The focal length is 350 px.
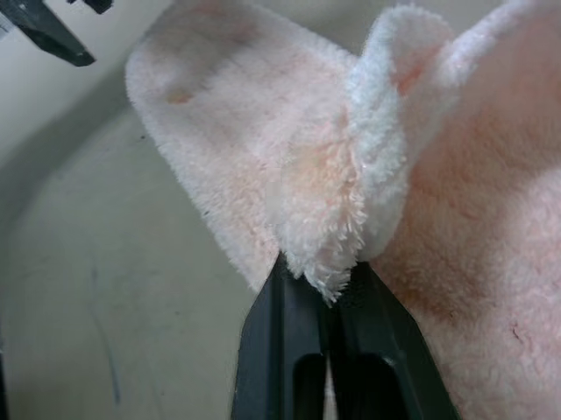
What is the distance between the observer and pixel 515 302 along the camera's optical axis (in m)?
0.081

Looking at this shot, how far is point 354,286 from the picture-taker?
65 millimetres

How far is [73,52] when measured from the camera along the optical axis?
13.7 cm

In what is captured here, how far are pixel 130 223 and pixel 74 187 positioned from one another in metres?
0.068

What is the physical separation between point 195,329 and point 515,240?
0.398 ft

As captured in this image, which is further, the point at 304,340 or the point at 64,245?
the point at 64,245

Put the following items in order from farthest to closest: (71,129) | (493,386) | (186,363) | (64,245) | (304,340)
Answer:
(71,129)
(64,245)
(186,363)
(493,386)
(304,340)

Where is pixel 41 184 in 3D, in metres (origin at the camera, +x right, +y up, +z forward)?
(-0.169, 0.019, 0.247)

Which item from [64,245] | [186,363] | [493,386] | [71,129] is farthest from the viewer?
[71,129]

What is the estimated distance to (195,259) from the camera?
0.163 metres

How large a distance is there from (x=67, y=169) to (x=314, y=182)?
0.775 feet

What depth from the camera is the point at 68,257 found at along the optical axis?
20.1cm

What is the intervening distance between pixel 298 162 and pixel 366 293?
1.15 inches

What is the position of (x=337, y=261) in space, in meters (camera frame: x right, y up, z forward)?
(0.011, -0.009, 0.065)

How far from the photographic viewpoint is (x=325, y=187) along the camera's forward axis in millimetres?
65

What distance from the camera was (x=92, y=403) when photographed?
0.498 feet

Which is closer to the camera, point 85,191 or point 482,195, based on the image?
point 482,195

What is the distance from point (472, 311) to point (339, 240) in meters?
0.042

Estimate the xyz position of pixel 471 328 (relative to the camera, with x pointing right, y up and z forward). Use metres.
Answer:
(0.045, -0.027, 0.081)

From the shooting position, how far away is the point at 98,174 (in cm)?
22.6

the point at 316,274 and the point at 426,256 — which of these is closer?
the point at 316,274

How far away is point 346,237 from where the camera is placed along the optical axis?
64 millimetres
